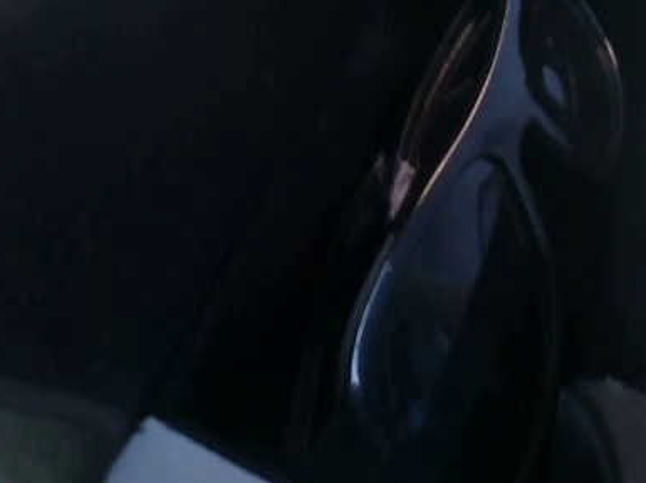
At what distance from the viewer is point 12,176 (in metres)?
0.14

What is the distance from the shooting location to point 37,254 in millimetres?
129

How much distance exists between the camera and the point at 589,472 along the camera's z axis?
0.09 metres

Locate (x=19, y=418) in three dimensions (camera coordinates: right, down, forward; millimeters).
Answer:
(-41, 24, 134)

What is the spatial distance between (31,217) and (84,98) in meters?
0.02

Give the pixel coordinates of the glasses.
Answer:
(467, 272)

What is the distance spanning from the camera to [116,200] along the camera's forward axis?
0.456ft

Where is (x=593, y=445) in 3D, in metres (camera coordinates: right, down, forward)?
(0.026, 0.020, 0.102)

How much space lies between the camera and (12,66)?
15.0 centimetres

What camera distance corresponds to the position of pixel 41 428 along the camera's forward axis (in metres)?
0.14

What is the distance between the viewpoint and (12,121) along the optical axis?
14.3cm

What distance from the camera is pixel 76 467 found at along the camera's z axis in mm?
135

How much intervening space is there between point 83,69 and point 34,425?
54 mm
